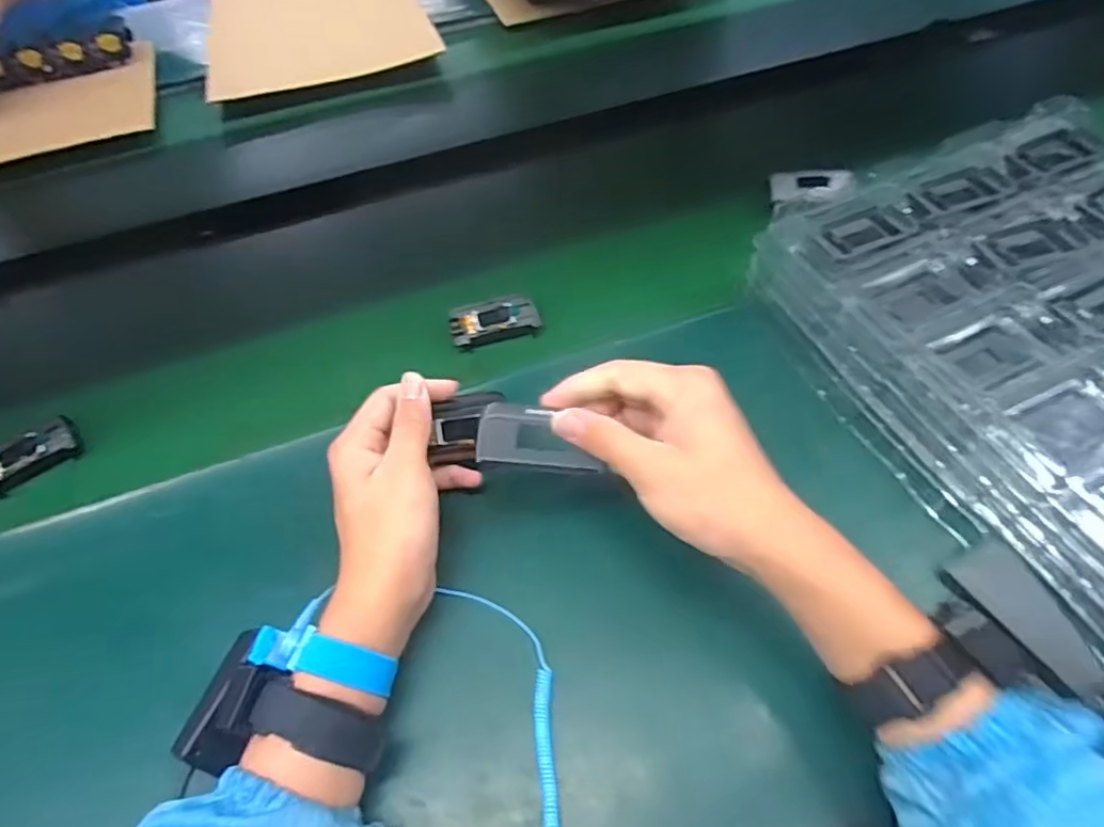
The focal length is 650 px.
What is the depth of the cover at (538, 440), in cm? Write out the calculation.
Opposite edges: (475, 455), (607, 468)
Physical span ~ 7.8 cm
Span in the image = sqrt((607 - 475)**2 + (468 - 455)**2) = 133 px
Depth = focal length * physical span / span in the image = 650 * 7.8 / 133 = 38.1 cm
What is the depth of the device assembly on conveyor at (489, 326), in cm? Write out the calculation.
Opposite edges: (449, 332), (538, 311)
Physical span ~ 7.5 cm
Span in the image = sqrt((538 - 449)**2 + (332 - 311)**2) = 91 px
Depth = focal length * physical span / span in the image = 650 * 7.5 / 91 = 53.6 cm
